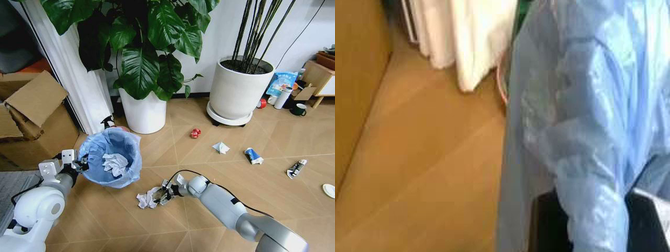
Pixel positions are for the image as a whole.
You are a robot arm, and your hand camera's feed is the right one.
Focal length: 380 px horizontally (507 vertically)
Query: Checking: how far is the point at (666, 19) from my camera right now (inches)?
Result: 4.4 in.
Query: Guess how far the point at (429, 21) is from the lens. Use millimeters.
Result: 692 mm.
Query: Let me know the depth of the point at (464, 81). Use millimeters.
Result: 695 mm.
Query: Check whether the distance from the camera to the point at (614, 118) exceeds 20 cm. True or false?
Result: False.
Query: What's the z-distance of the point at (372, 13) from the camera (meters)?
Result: 0.710 m.
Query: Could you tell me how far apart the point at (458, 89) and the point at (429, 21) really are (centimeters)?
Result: 10.0 cm.
